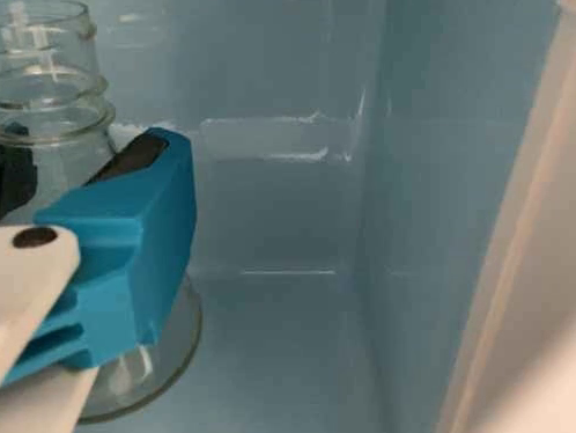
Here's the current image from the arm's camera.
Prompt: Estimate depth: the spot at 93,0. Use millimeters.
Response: 195mm, roughly.

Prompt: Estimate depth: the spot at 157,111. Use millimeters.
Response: 218mm, roughly.

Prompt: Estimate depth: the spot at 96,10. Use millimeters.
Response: 197mm, roughly.

